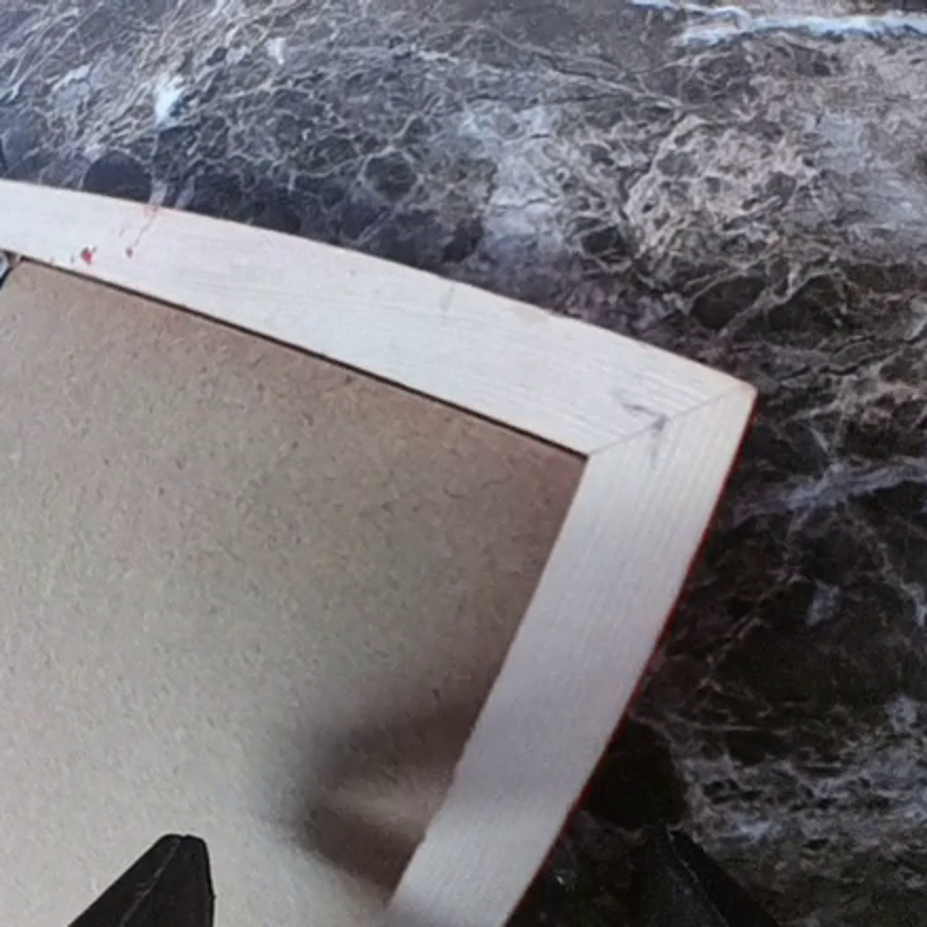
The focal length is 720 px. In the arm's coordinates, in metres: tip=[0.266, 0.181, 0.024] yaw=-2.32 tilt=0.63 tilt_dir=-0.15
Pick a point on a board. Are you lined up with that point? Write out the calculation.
Board: pixel (155, 543)
Where the gripper would land if lowered straight down: (423, 875)
Offset right in the picture ≈ -0.057 m
Offset up in the picture ≈ 0.048 m
Picture right, in the arm's axes = (cos(yaw), sin(yaw)) = (cos(-2.32), sin(-2.32)) = (-0.681, -0.732)
Picture up, in the arm's axes = (-sin(yaw), cos(yaw)) = (0.732, -0.681)
Move = offset right * picture right + offset up * picture up = -0.057 * (-0.681, -0.732) + 0.048 * (0.732, -0.681) = (0.074, 0.009) m
Goal = tip + move = (0.266, 0.181) + (0.074, 0.009) = (0.340, 0.190) m
Distance to move = sqrt(0.074^2 + 0.009^2) = 0.075 m
Lined up (within 0.02 m)? 0.075 >= 0.02, so no
